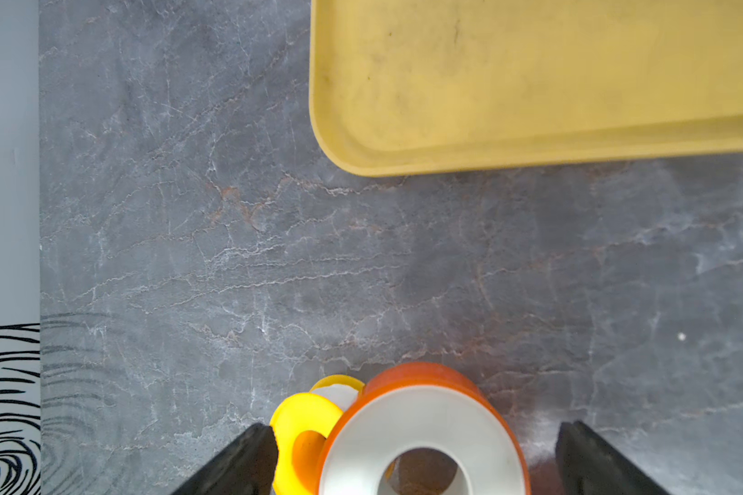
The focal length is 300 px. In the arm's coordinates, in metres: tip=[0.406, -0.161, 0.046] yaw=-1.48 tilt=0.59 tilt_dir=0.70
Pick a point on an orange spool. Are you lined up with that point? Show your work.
Orange spool: at (359, 459)
Going straight down, the gripper lands at: (421, 426)
Gap right in the picture ≈ -0.019 m
Gap up in the picture ≈ -0.010 m
Picture right, in the arm's axes = (cos(yaw), sin(yaw)) = (cos(-1.48), sin(-1.48)) = (0.091, -0.996)
Picture up, in the arm's axes = (-sin(yaw), cos(yaw)) = (0.996, 0.091)
Move = gap right × picture right + gap up × picture up = -0.019 × (0.091, -0.996) + (-0.010) × (0.996, 0.091) = (-0.012, 0.018) m
New position = tip + move = (0.406, -0.161) + (-0.012, 0.018) = (0.394, -0.143) m
Length of the move = √((-0.012)² + 0.018²) = 0.022 m
Lined up (within 0.02 m)? 0.022 ≥ 0.02, so no
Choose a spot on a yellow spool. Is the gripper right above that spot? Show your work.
Yellow spool: at (299, 435)
Going straight down, the gripper lands at: (421, 426)
Gap right in the picture ≈ -0.065 m
Gap up in the picture ≈ -0.023 m
Picture right, in the arm's axes = (cos(yaw), sin(yaw)) = (cos(-1.48), sin(-1.48)) = (0.091, -0.996)
Picture up, in the arm's axes = (-sin(yaw), cos(yaw)) = (0.996, 0.091)
Move = gap right × picture right + gap up × picture up = -0.065 × (0.091, -0.996) + (-0.023) × (0.996, 0.091) = (-0.029, 0.063) m
New position = tip + move = (0.406, -0.161) + (-0.029, 0.063) = (0.377, -0.098) m
Length of the move = √((-0.029)² + 0.063²) = 0.069 m
Lined up (within 0.02 m)? 0.069 ≥ 0.02, so no
